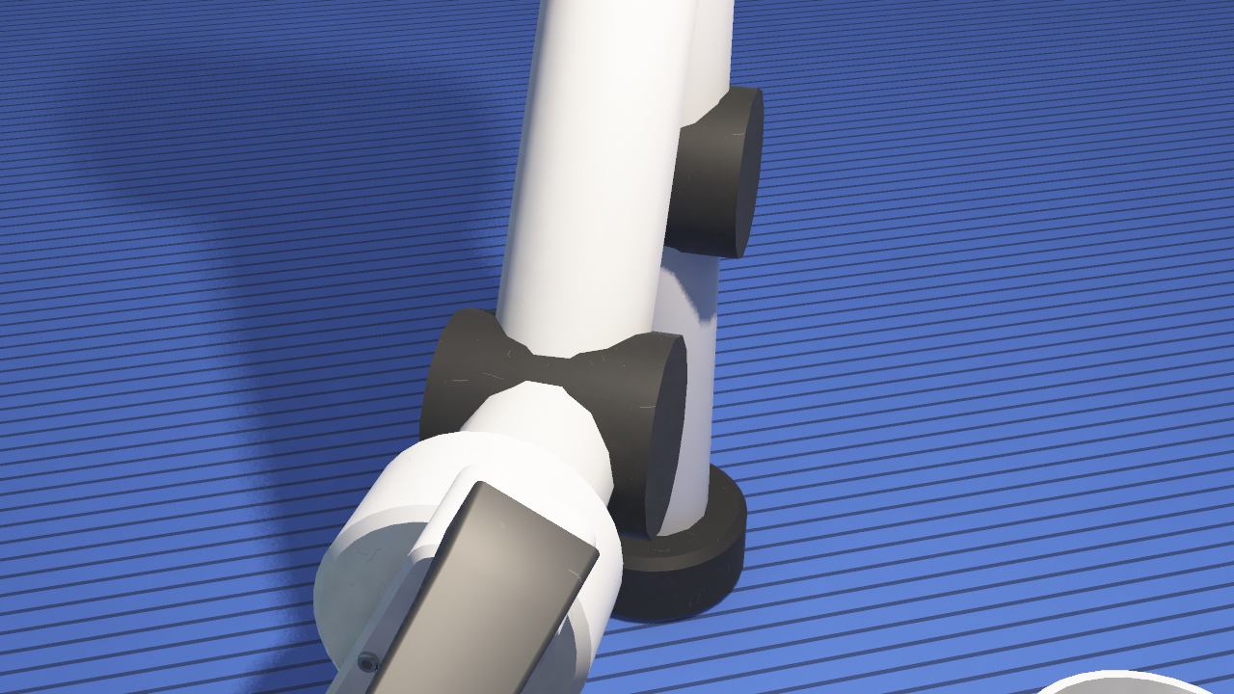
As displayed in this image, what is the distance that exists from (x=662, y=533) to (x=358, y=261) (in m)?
0.348

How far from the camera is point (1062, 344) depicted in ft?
2.683

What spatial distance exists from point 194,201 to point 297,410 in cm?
25.9

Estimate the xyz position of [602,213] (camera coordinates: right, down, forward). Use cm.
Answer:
(-0.4, -4.0, 43.7)

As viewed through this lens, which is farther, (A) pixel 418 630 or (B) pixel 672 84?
(B) pixel 672 84

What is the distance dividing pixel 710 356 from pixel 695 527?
8.4cm

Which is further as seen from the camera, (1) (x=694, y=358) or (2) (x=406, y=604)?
(1) (x=694, y=358)

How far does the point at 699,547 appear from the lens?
61.9 centimetres

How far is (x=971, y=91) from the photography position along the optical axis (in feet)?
3.668

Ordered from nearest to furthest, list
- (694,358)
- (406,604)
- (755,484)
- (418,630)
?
(418,630)
(406,604)
(694,358)
(755,484)

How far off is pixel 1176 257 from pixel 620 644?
1.578 feet

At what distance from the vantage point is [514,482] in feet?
1.092

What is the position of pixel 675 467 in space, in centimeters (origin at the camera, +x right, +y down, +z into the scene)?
(1.9, 4.0, 48.1)

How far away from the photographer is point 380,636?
12.50 inches

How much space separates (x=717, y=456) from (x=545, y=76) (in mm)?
325

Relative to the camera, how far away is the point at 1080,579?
0.655 metres

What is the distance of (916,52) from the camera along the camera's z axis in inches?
46.60

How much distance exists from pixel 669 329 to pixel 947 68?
67.0cm

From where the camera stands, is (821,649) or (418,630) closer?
(418,630)

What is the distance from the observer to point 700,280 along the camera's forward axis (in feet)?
1.844

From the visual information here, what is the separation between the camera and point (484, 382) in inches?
17.14

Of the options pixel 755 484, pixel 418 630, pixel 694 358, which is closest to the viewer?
pixel 418 630

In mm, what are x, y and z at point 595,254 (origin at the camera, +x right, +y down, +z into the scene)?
(-7, -28, 437)
